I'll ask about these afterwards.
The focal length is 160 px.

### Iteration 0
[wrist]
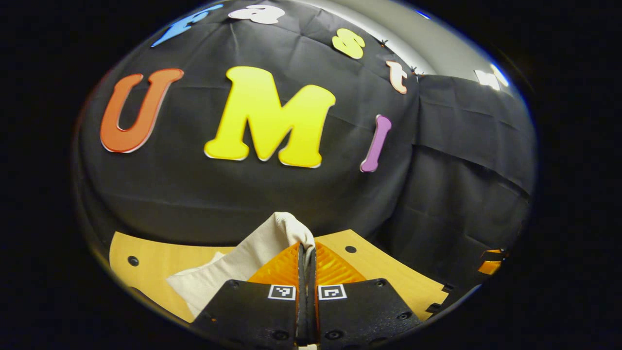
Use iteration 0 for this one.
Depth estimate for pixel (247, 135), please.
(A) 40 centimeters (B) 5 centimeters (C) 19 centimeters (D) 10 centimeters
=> A

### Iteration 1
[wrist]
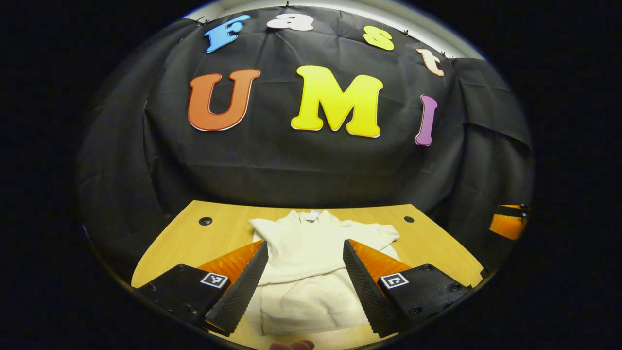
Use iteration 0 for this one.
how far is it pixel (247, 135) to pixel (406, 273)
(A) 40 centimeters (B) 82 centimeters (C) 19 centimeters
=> B
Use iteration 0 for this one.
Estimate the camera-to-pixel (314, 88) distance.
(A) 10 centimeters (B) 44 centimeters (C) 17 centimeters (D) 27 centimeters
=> B
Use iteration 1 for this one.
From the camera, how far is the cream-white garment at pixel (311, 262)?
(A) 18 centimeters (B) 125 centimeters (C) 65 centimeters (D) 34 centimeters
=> D
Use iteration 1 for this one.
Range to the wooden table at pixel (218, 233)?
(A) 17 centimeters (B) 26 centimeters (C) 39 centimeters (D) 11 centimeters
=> C
